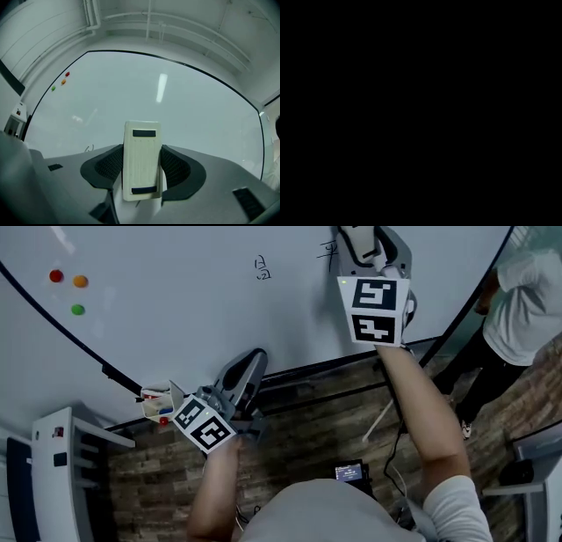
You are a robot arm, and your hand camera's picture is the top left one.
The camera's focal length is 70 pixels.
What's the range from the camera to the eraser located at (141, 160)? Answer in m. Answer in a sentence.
The eraser located at (141, 160) is at a depth of 0.086 metres.

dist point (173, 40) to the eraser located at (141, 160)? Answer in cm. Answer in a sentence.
The vector from point (173, 40) to the eraser located at (141, 160) has a length of 220.7 centimetres.

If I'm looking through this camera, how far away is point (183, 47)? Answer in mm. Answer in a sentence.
The camera is separated from point (183, 47) by 1157 millimetres.

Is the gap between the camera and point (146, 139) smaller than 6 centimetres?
no

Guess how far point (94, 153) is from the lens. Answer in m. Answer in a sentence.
Point (94, 153) sits 0.069 metres from the camera.

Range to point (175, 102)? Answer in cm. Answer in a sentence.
The camera sees point (175, 102) at a depth of 17.7 centimetres.

